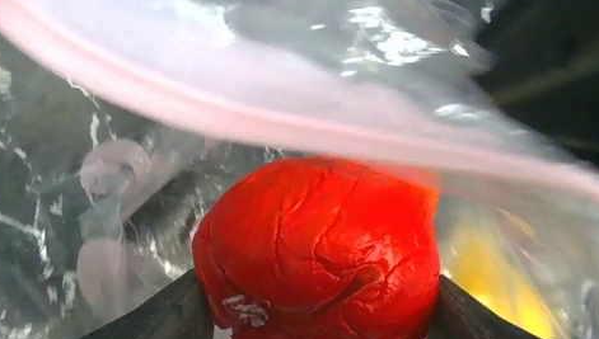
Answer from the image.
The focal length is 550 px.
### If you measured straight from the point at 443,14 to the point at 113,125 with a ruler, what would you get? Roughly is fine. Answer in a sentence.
I'd say 16 centimetres.

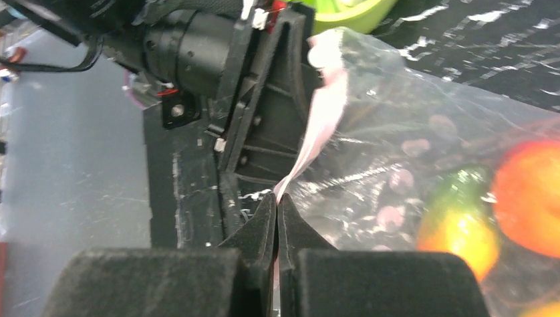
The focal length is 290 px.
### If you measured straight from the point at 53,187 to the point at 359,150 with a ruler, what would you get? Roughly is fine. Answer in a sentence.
I'd say 56 centimetres.

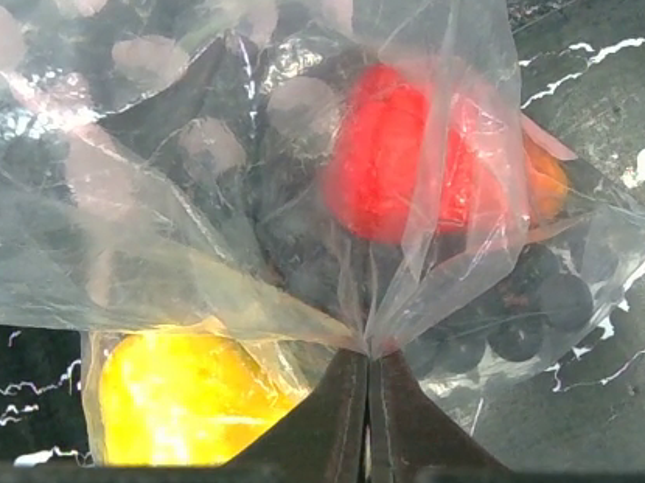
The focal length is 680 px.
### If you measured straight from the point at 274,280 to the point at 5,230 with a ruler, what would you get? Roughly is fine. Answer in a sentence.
I'd say 14 centimetres.

